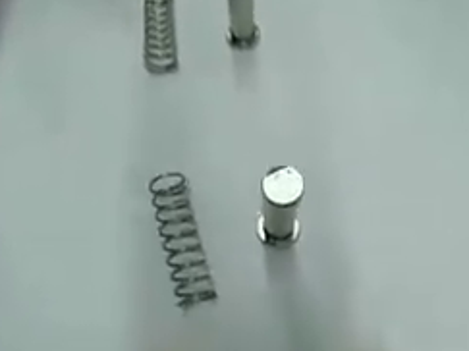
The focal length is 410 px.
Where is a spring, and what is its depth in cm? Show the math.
Location: (168, 188)
Opposite edges: (164, 175), (197, 304)
Span in pixels = sqrt((197 - 164)^2 + (304 - 175)^2) = 133 px
Physical span: about 5.5 cm
Depth = focal length * physical span / span in pixels = 410 * 5.5 / 133 = 17.0 cm
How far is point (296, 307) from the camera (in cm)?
15.3
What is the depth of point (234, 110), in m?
0.18
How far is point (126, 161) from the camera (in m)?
0.17
